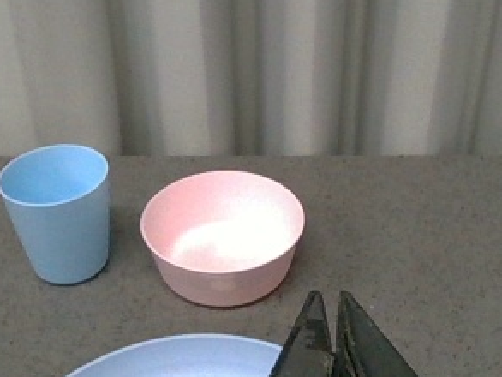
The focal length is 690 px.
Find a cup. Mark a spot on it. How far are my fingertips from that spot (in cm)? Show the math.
Where the fingertips would meet: at (309, 309), depth ≈ 10.0 cm
Cup: at (74, 245), depth ≈ 48.3 cm
Forward = object depth − fingertip depth = 48.3 − 10.0 = 38.3 cm
Right of the fingertips ≈ -13.6 cm
Down from the fingertips ≈ 4.1 cm
Distance = √(forward² + right² + down²) = √(38.3² + (-13.6)² + 4.1²) = 40.8 cm
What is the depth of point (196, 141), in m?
0.675
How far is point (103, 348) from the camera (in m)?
0.455
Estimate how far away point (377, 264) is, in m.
0.526
